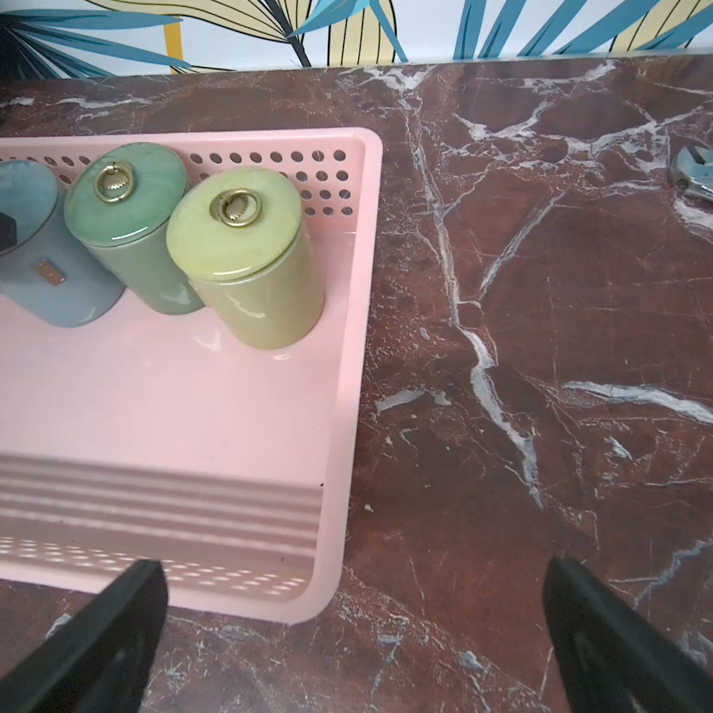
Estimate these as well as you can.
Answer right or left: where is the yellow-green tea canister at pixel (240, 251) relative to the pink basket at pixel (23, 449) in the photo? right
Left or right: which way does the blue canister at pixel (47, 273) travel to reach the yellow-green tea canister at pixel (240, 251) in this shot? right
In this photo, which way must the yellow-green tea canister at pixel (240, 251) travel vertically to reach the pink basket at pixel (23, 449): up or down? down
